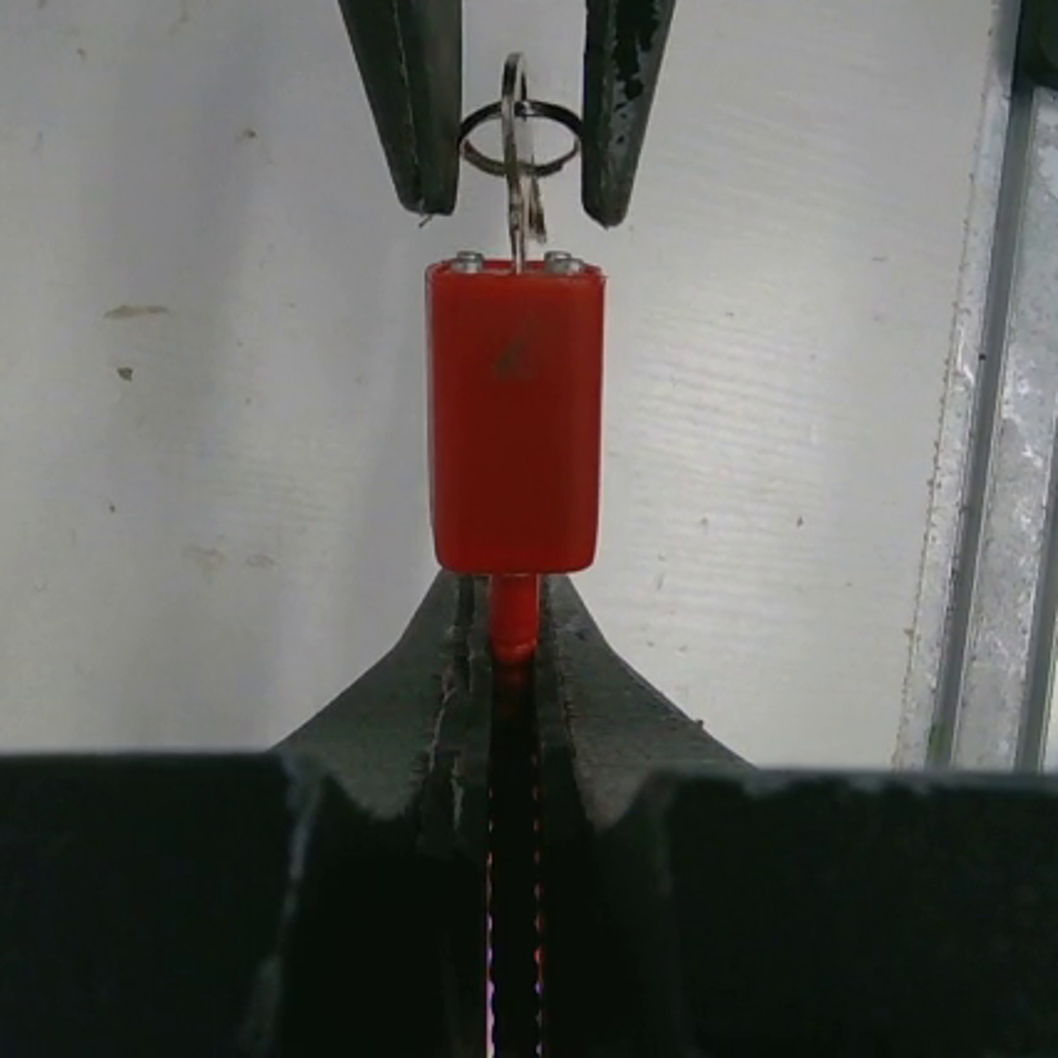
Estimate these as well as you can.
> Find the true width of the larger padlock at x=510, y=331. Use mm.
about 17mm
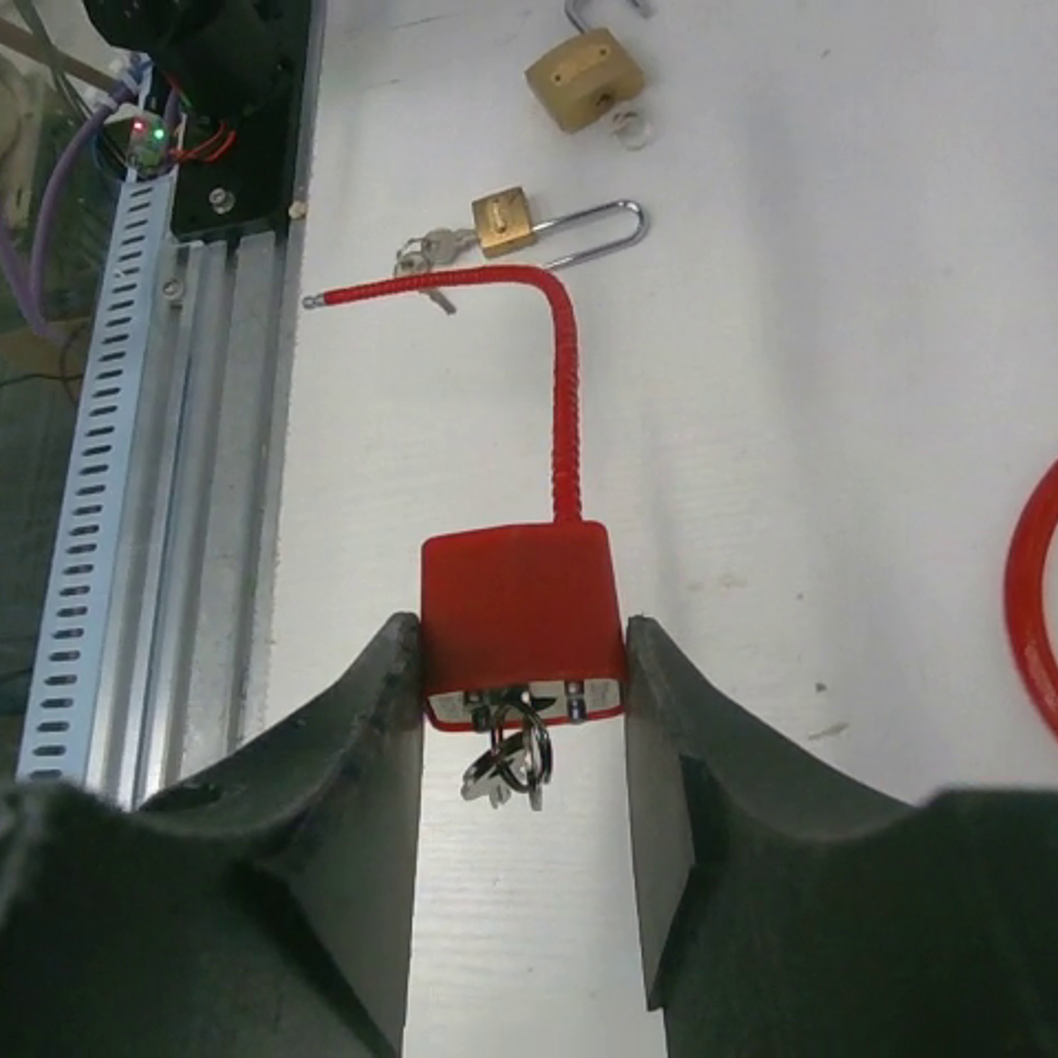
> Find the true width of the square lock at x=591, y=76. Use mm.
about 47mm
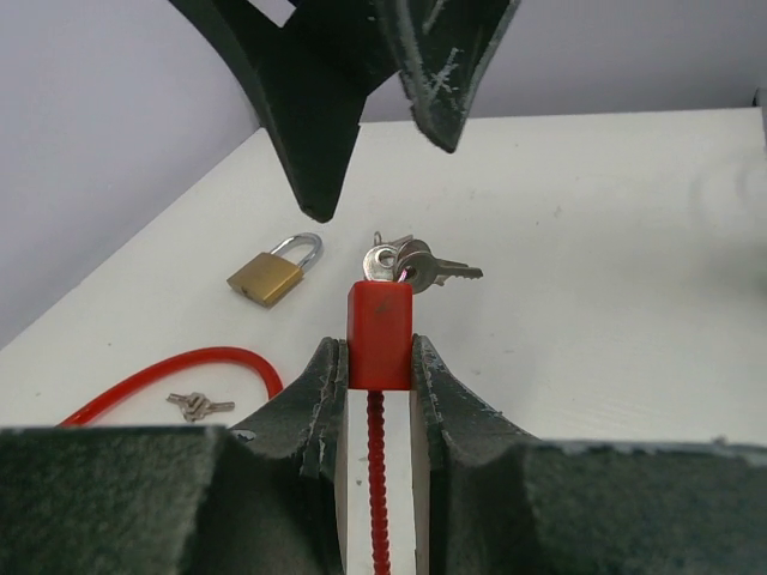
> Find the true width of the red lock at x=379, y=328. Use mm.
about 18mm
